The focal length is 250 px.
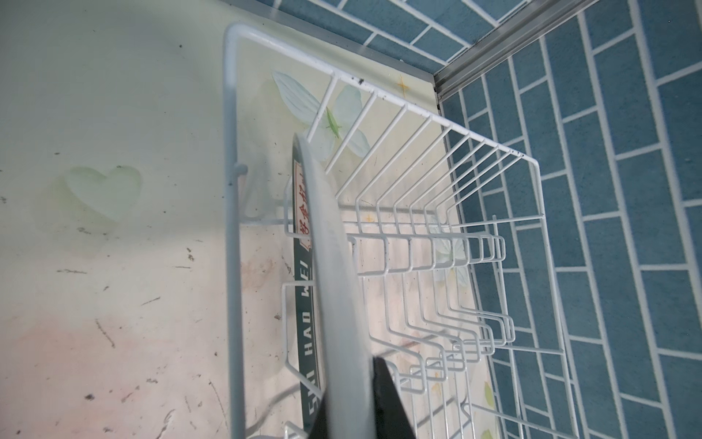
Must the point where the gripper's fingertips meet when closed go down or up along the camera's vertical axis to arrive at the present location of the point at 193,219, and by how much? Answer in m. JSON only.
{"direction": "up", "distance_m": 0.057}

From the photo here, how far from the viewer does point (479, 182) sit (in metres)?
0.44

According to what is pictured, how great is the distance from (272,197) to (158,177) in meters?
0.08

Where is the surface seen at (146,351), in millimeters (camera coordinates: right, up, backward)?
(-131, -70, -153)

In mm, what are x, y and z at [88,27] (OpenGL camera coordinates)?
(-169, 120, -156)

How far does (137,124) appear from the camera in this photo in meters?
0.17

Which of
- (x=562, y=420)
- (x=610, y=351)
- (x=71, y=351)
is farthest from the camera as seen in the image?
(x=562, y=420)

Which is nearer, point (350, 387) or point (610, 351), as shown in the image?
point (350, 387)

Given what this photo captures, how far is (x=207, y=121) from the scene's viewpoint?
19.0 cm

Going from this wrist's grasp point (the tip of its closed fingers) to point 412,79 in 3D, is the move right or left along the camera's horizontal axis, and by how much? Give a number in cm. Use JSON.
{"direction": "right", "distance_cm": 8.5}

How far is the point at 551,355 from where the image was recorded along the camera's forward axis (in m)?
0.38

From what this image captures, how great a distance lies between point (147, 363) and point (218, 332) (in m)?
0.04

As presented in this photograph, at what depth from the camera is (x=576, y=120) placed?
0.33 metres

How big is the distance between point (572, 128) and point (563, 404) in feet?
1.24

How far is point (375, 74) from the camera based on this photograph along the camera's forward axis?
31.7 cm

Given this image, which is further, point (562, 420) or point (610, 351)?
point (562, 420)

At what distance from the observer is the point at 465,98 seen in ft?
1.44

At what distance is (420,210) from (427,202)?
0.072 feet

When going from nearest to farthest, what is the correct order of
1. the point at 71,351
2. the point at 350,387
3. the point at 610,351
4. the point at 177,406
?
1. the point at 350,387
2. the point at 71,351
3. the point at 177,406
4. the point at 610,351

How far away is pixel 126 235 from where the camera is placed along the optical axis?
6.07 inches

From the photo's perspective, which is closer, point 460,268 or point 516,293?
point 460,268

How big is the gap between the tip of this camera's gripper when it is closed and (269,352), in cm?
12.9

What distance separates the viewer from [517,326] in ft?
1.35

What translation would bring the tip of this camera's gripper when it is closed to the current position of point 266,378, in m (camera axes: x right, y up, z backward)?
(-0.069, -0.058, -0.098)

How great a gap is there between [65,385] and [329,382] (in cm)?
17.1

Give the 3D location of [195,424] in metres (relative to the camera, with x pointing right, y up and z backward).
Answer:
(-0.106, -0.120, -0.162)
